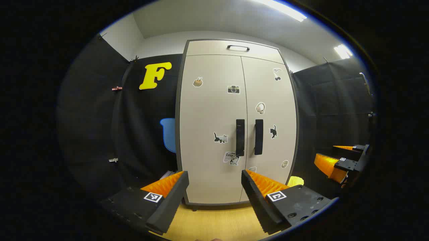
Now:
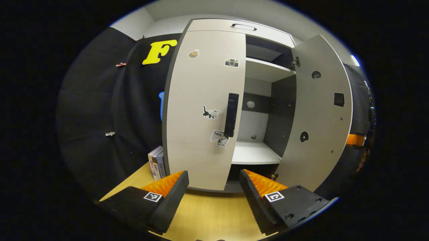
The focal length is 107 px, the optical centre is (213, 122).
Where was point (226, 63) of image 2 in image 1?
[229, 90]
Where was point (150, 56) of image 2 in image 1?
[147, 81]
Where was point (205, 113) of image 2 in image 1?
[216, 139]
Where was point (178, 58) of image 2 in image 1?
[183, 87]
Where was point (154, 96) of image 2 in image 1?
[154, 123]
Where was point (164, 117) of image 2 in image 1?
[177, 144]
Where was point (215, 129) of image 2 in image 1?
[227, 151]
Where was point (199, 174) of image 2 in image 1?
[214, 191]
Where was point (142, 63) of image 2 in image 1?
[139, 87]
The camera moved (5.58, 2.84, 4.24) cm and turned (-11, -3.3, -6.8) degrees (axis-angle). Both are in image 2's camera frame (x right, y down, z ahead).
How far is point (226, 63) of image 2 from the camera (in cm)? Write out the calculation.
Match in image 1: (229, 90)
Lens distortion: too large to triangulate
Estimated depth ≈ 31.5 cm
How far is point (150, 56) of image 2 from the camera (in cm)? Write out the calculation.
Match in image 1: (147, 81)
Lens distortion: too large to triangulate
Estimated depth ≈ 63.3 cm
